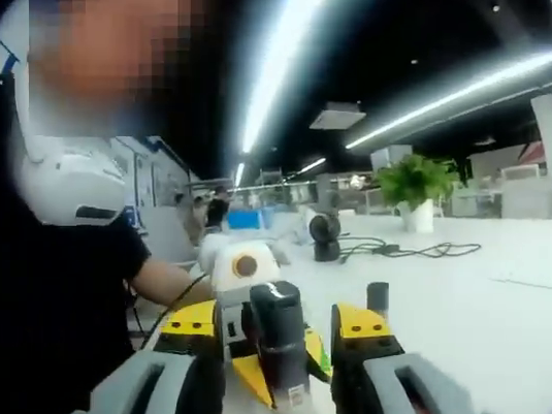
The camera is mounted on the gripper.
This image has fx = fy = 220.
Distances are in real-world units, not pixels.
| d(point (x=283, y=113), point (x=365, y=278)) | 3.97 metres. |
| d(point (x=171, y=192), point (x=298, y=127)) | 3.02 metres. |
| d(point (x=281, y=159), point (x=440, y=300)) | 5.77 metres. |
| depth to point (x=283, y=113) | 3.89 metres. |
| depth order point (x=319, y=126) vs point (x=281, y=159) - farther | Point (x=281, y=159). |
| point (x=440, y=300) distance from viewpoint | 0.25 metres. |
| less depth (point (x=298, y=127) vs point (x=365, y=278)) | Point (x=365, y=278). |
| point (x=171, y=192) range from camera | 4.03 metres. |
